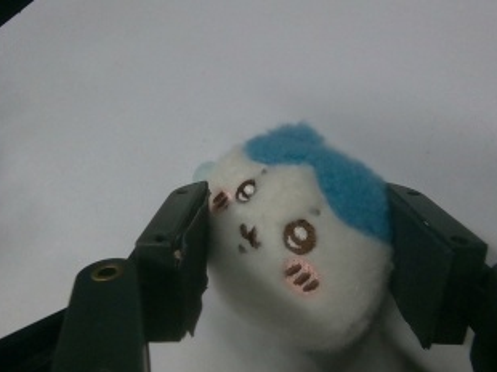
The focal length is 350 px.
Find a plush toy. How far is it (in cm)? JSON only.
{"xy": [299, 249], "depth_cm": 7.7}
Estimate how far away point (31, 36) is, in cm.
26.7
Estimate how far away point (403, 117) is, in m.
0.134
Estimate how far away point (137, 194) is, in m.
0.156
